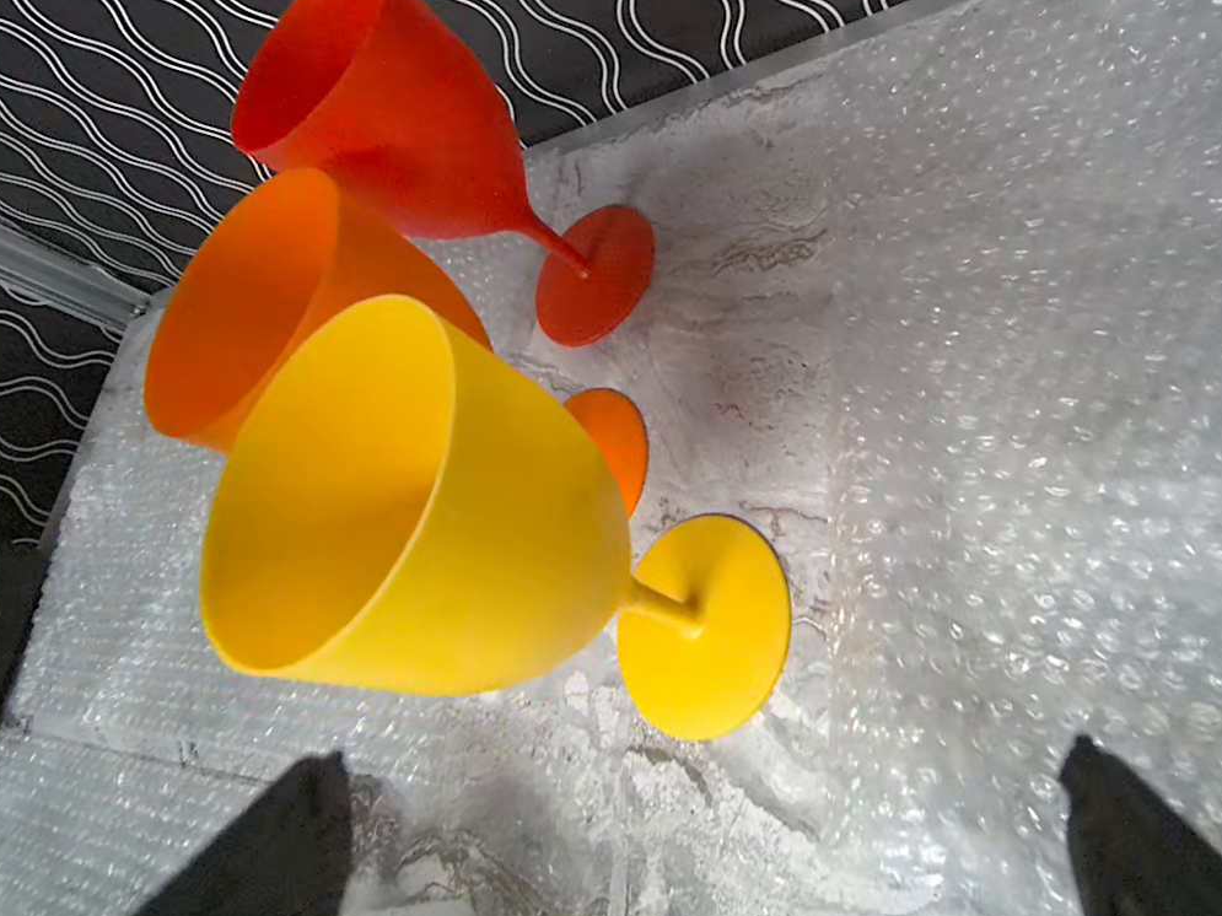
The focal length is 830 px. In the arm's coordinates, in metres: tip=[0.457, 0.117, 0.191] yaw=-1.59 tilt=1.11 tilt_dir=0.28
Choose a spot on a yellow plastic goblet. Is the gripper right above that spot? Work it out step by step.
Yellow plastic goblet: at (369, 432)
Where the gripper would land: (1056, 867)
Gap right in the image ≈ -0.135 m
Gap up in the image ≈ 0.092 m
Image right, in the arm's axes = (cos(yaw), sin(yaw)) = (cos(-1.59), sin(-1.59)) = (-0.019, -1.000)
Image up, in the arm's axes = (-sin(yaw), cos(yaw)) = (1.000, -0.019)
Move = gap right × image right + gap up × image up = -0.135 × (-0.019, -1.000) + 0.092 × (1.000, -0.019) = (0.095, 0.133) m
New position = tip + move = (0.457, 0.117) + (0.095, 0.133) = (0.552, 0.250) m
Length of the move = √(0.095² + 0.133²) = 0.163 m
Lined up (within 0.02 m)? 0.163 ≥ 0.02, so no
